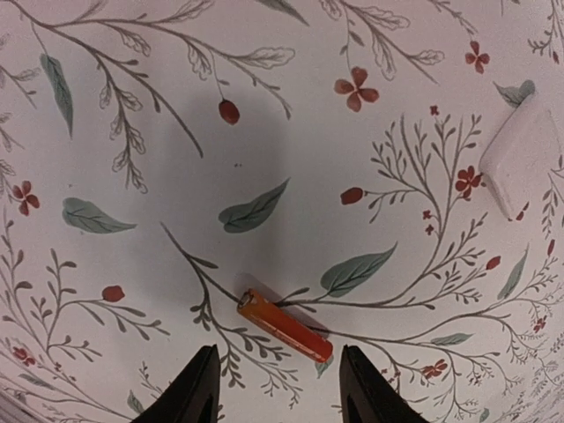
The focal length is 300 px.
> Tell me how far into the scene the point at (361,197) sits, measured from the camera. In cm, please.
10.2
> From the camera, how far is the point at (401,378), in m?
0.132
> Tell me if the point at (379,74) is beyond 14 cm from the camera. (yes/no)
No
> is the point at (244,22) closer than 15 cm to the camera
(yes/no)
Yes
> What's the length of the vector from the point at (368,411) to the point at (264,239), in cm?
6.4
